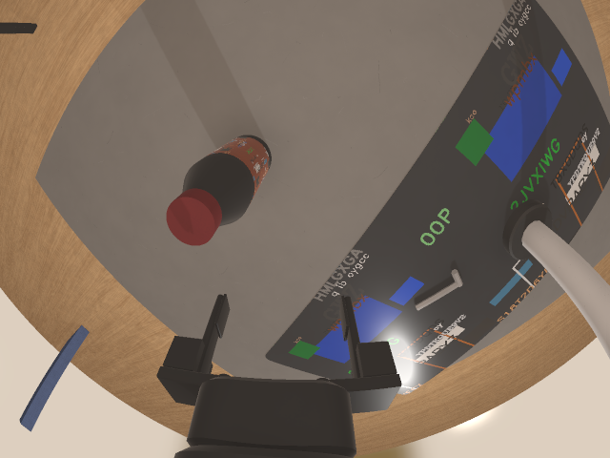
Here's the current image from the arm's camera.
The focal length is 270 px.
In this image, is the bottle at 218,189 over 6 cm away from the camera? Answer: yes
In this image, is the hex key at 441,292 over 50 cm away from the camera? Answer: no
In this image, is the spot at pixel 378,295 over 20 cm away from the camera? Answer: yes
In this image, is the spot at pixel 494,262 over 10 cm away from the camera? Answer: yes
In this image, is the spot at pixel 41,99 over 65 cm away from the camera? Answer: yes
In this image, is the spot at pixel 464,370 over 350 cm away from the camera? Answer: no
